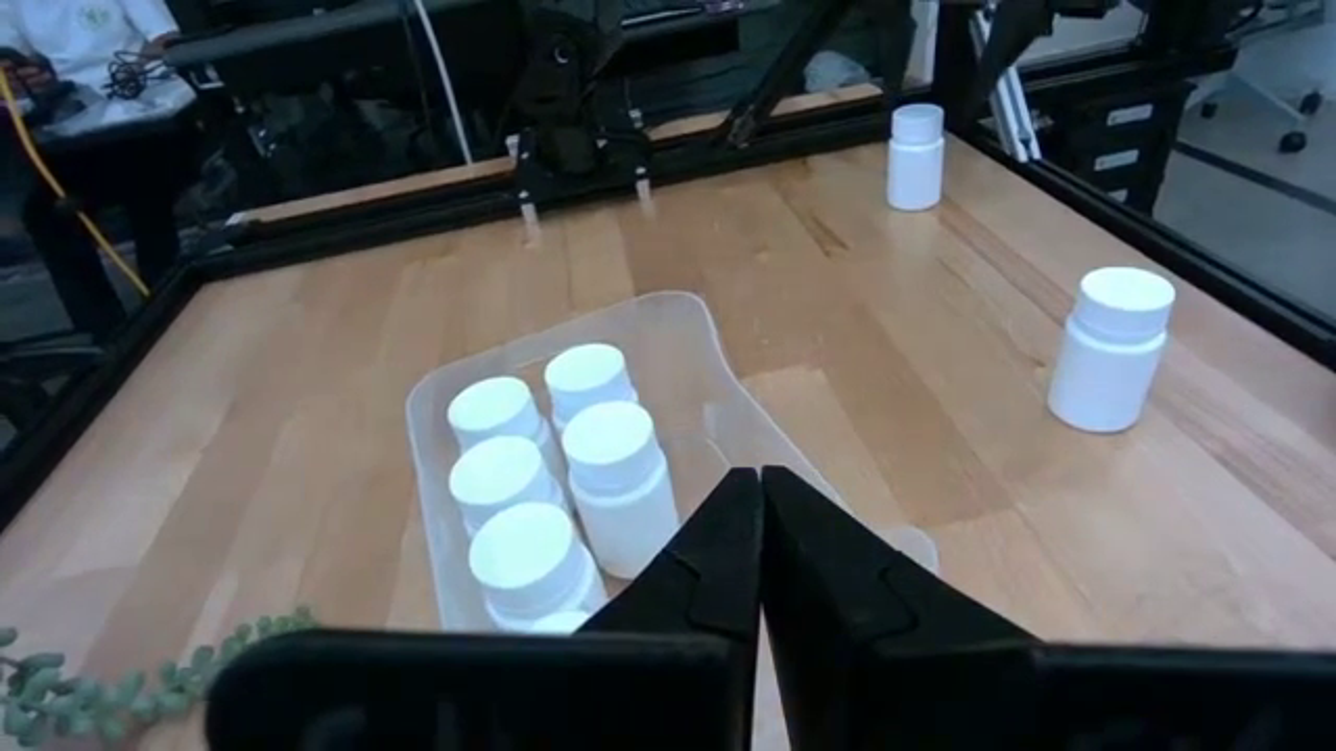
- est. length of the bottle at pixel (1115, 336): 7.7 cm
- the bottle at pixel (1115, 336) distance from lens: 29.2 cm
